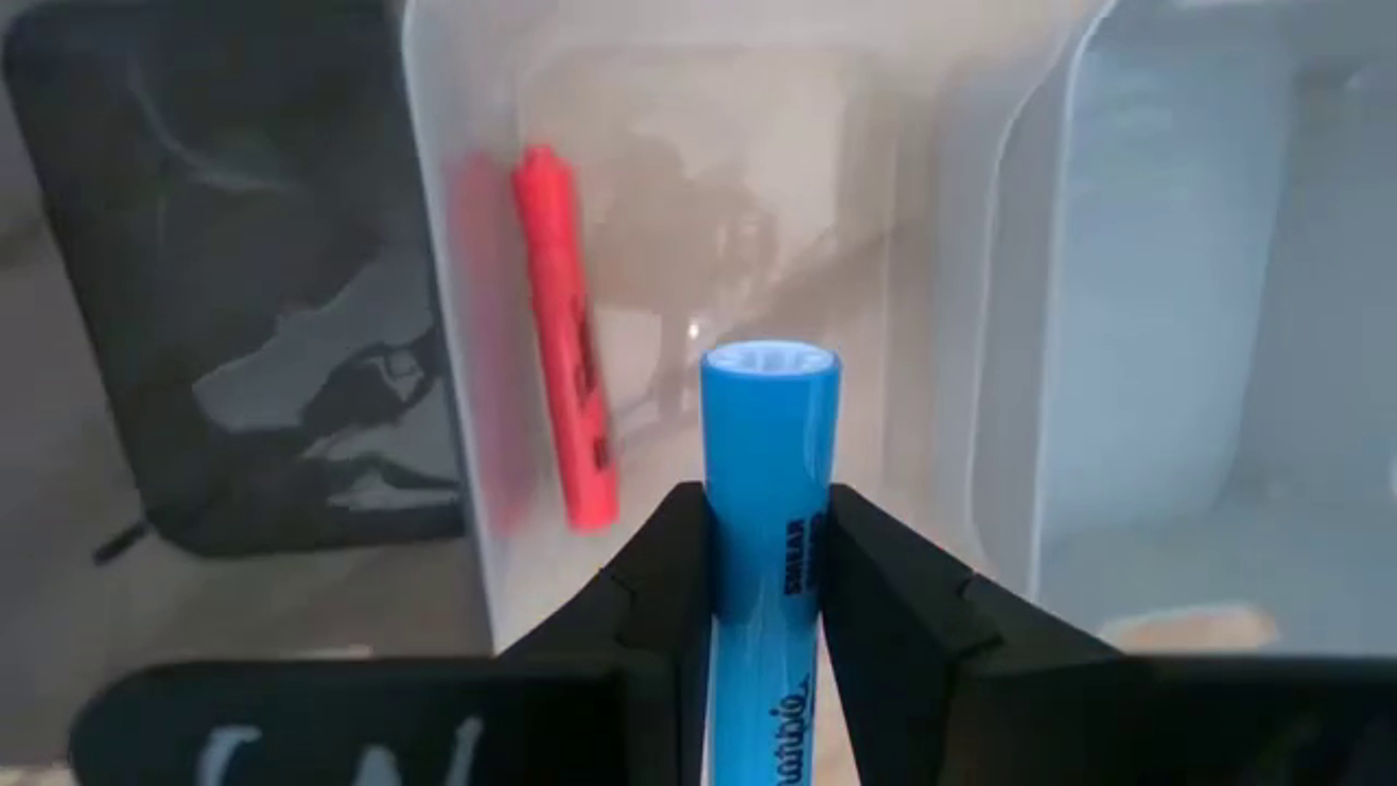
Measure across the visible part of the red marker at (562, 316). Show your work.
Physical size ≈ 12.1 cm
Endpoints: (539, 148), (592, 531)
Size in pixels = √((592 - 539)² + (531 - 148)²) = 387 px
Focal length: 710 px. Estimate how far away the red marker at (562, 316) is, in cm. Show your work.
Depth = focal length · physical size / size in pixels = 710 · 12.1 / 387 = 22.2 cm
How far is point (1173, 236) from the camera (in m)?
0.249
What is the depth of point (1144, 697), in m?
0.037
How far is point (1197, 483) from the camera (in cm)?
28.1
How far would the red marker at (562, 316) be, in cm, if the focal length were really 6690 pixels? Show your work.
Depth = focal length · physical size / size in pixels = 6690 · 12.1 / 387 = 209.2 cm
